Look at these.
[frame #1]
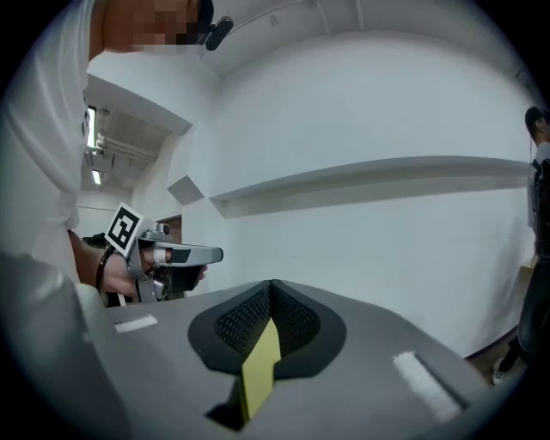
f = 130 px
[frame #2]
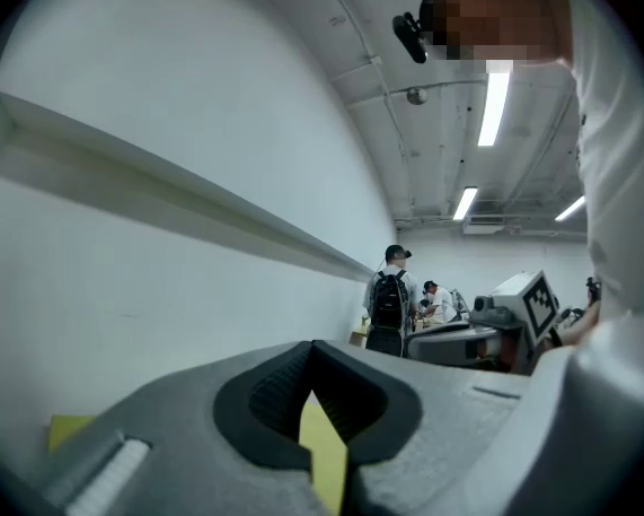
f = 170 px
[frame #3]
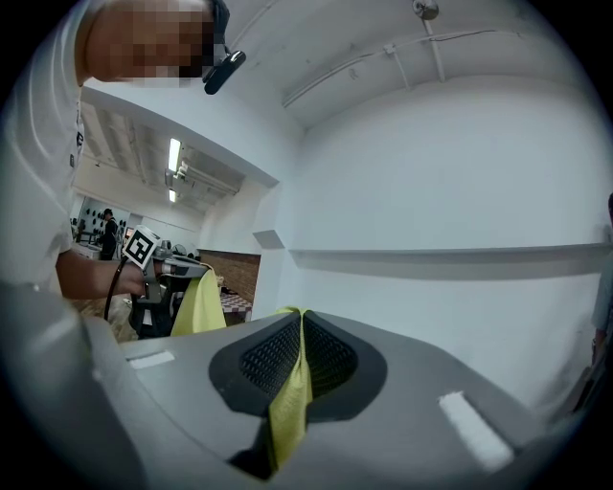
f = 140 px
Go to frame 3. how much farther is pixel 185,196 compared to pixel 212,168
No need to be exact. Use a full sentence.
Along the optical axis, pixel 185,196 is offset behind pixel 212,168 by 1.41 metres.

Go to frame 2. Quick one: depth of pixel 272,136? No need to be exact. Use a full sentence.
The distance from the camera to pixel 272,136 is 0.62 metres.

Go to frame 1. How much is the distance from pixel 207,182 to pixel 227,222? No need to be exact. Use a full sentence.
A string stretched from pixel 207,182 to pixel 227,222 would measure 0.35 metres.

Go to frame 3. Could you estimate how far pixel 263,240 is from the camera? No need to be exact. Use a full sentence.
Pixel 263,240 lies at roughly 1.43 metres from the camera.

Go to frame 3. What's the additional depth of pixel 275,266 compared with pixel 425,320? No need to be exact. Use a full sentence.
The camera's distance to pixel 275,266 is greater than its distance to pixel 425,320 by 0.71 metres.

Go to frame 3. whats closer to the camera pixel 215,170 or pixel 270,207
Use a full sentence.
Between pixel 215,170 and pixel 270,207, the one more in the foreground is pixel 270,207.

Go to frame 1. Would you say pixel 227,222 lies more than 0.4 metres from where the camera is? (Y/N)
Y

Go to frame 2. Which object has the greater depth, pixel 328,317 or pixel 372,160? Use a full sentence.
Depth comparison of pixel 328,317 and pixel 372,160: the farther is pixel 372,160.

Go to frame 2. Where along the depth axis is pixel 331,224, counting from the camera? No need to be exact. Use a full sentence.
The photo places pixel 331,224 at a depth of 1.07 metres.

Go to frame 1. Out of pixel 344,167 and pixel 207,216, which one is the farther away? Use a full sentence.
Of pixel 344,167 and pixel 207,216, the more remote from the camera is pixel 207,216.

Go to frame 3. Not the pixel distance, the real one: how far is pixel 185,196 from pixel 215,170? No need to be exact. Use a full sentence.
The direct distance between pixel 185,196 and pixel 215,170 works out to 2.69 metres.

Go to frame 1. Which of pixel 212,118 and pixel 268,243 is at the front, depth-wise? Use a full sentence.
For pixel 212,118 versus pixel 268,243, closer to the camera is pixel 268,243.

